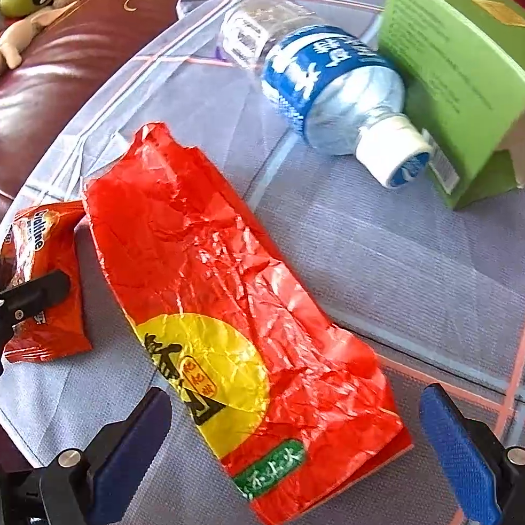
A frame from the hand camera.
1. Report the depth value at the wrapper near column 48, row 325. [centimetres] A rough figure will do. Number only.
14
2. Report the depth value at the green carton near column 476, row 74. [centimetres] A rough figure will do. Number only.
9
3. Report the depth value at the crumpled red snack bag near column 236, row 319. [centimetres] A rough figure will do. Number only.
15
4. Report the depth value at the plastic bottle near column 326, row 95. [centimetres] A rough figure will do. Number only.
12
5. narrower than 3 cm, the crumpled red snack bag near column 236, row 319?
no
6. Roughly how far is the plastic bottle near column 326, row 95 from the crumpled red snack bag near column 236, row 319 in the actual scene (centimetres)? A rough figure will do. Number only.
11
